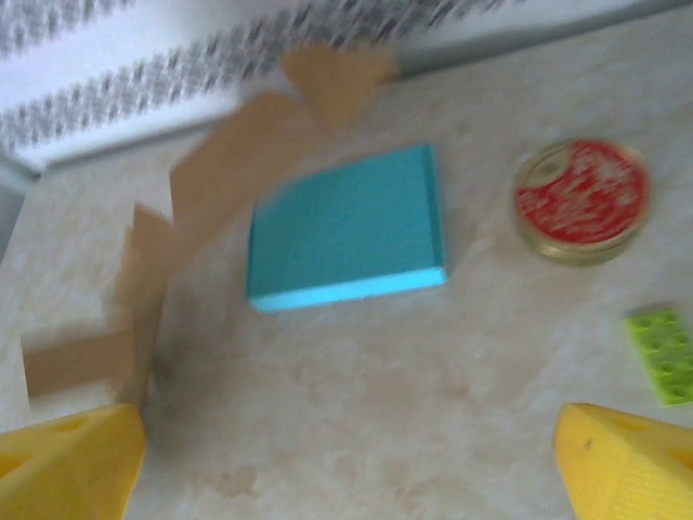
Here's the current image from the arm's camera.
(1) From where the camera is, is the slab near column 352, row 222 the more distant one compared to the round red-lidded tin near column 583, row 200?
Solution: Yes.
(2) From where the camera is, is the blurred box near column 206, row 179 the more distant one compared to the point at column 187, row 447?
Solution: No.
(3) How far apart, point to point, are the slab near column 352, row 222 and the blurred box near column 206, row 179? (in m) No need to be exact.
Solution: 0.14m.
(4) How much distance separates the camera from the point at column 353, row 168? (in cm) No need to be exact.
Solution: 43cm.
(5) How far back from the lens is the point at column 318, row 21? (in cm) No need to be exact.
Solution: 45cm.
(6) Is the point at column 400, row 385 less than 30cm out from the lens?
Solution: No.
